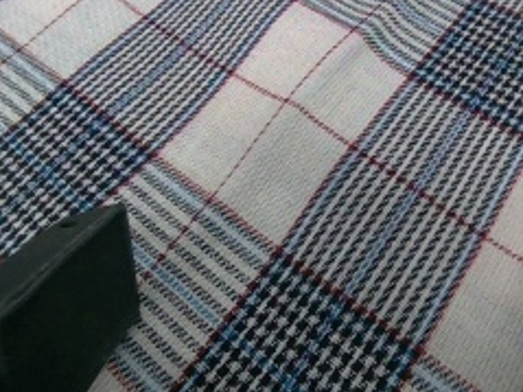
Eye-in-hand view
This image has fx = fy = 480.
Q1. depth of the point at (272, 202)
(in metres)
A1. 0.104 m

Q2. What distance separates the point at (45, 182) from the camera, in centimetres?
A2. 11.4 cm

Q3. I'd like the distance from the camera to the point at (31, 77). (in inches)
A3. 5.1 in

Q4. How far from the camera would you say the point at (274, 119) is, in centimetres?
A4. 11.4 cm

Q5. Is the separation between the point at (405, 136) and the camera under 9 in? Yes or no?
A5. Yes

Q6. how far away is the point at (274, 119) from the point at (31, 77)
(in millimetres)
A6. 65 mm

